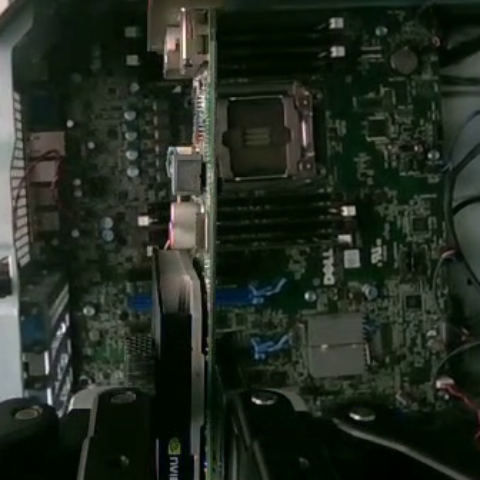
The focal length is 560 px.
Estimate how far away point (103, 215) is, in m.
0.413
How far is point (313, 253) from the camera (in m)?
0.420
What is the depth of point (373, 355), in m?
0.422
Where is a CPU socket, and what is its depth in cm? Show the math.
Position in the image: (265, 120)
Endpoints: (263, 85), (267, 181)
Size in pixels = √((267 - 263)² + (181 - 85)²) = 96 px
Real size ≈ 7.1 cm
Distance from the camera = focal length × real size / size in pixels = 560 × 7.1 / 96 = 41.4 cm
